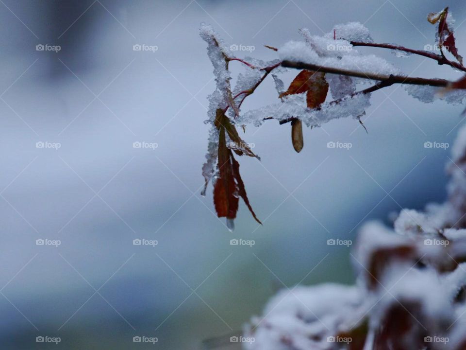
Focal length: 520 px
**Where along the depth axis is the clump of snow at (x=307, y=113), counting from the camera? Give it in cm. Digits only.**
27.0

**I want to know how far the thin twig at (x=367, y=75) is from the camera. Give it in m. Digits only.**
0.248

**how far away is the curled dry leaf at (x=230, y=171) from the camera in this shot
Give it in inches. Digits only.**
11.2

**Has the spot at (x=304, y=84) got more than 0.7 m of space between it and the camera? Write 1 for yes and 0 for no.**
0

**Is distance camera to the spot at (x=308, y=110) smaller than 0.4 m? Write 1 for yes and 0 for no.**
1

